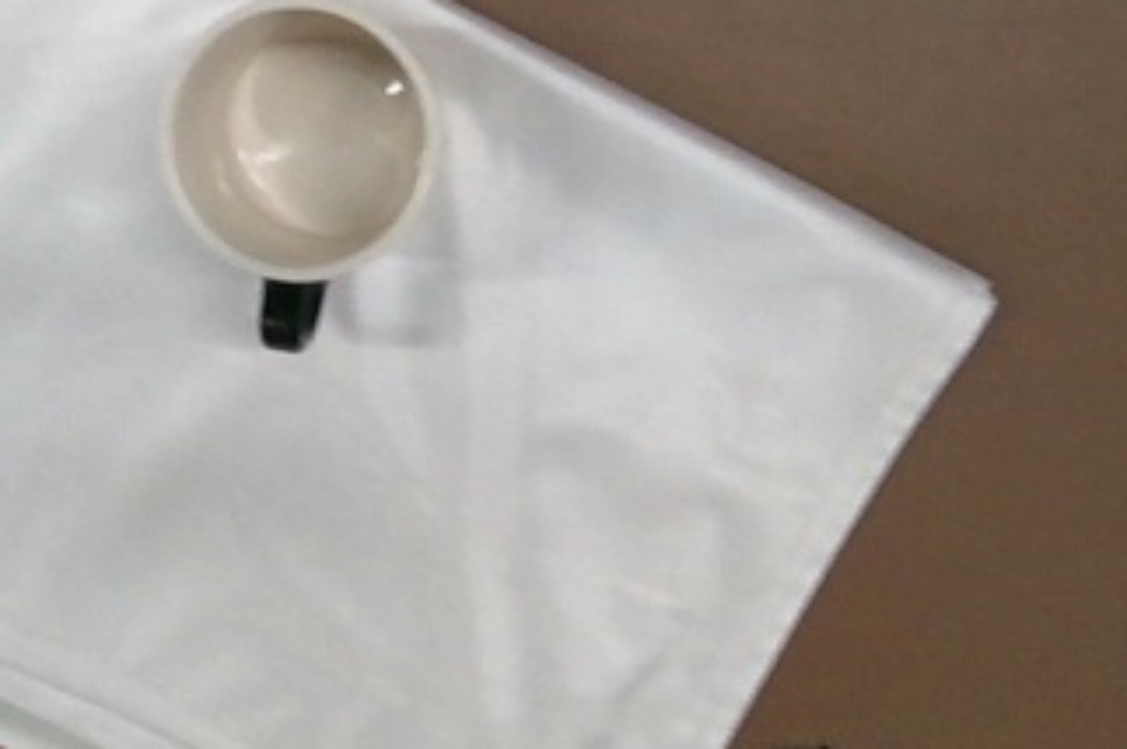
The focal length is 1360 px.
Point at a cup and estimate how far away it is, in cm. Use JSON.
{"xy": [302, 117], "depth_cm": 54.3}
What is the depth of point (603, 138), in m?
0.537
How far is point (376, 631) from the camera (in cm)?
57.1
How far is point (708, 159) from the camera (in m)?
0.536
